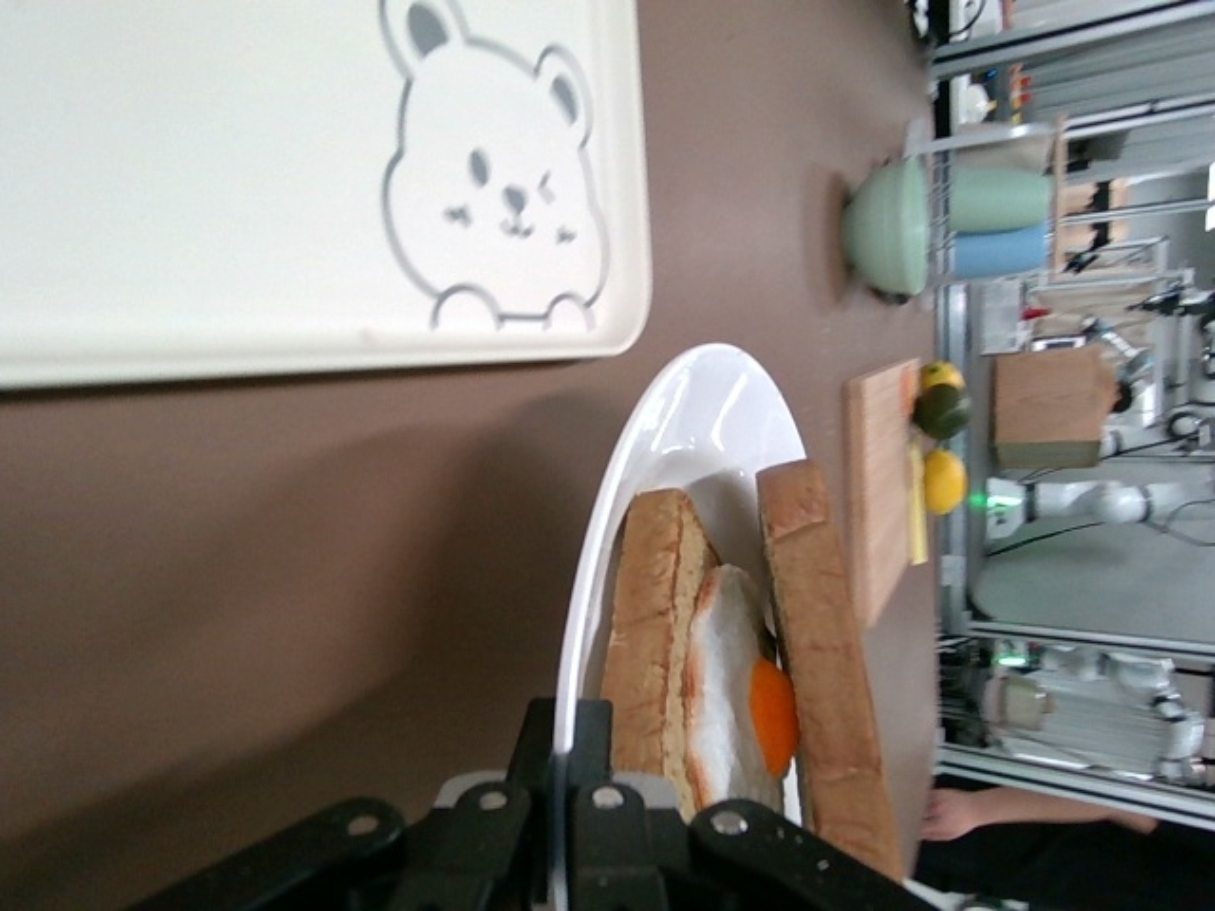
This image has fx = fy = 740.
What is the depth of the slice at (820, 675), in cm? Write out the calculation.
Real size ≈ 2.0 cm
Endpoints: (792, 681), (865, 667)
Apparent size = √((865 − 792)² + (681 − 667)²) = 74 px
Depth = focal length × real size ÷ apparent size = 740 × 2.0 ÷ 74 = 20.0 cm
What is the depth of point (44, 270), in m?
0.129
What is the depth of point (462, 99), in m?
0.220
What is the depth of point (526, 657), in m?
0.252
